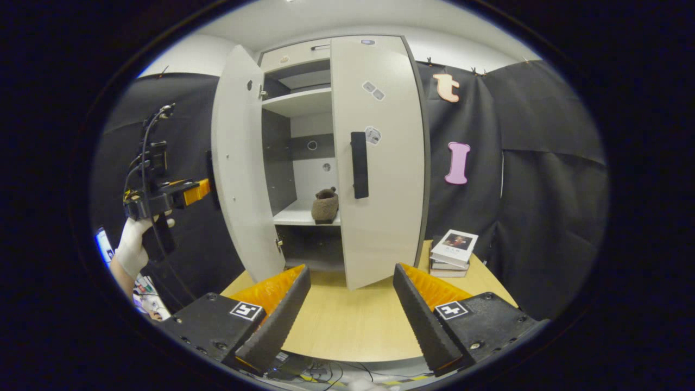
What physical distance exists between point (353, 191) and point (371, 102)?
244 mm

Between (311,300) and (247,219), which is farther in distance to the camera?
(311,300)

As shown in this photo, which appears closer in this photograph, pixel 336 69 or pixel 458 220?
pixel 336 69

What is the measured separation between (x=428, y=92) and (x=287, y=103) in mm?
913

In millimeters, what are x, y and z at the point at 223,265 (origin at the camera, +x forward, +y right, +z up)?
(680, -664, -398)

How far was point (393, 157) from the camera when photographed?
1.339 feet

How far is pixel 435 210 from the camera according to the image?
3.395 ft

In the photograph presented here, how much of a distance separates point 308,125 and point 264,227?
54.1cm

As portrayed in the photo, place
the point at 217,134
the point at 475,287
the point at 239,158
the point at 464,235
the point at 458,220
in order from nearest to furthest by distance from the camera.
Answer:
1. the point at 217,134
2. the point at 239,158
3. the point at 475,287
4. the point at 464,235
5. the point at 458,220

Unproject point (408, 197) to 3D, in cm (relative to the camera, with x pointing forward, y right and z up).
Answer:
(46.1, 16.6, 0.4)

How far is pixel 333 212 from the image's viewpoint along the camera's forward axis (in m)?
0.536

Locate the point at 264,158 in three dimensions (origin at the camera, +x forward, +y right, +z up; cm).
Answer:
(52.0, -28.3, 15.6)

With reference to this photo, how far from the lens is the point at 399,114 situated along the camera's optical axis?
38.3 cm

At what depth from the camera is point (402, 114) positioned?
38.6cm

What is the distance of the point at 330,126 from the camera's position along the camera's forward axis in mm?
715

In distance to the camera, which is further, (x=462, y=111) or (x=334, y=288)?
(x=462, y=111)

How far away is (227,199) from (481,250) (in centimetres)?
159.5

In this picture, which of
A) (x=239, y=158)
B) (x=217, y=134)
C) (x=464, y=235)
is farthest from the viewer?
(x=464, y=235)

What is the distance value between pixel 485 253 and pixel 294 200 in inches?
58.78

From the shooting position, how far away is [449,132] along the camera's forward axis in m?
0.888

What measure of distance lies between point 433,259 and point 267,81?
3.636 feet

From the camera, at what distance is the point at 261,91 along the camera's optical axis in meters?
0.414

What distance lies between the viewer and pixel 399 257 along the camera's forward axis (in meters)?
0.513
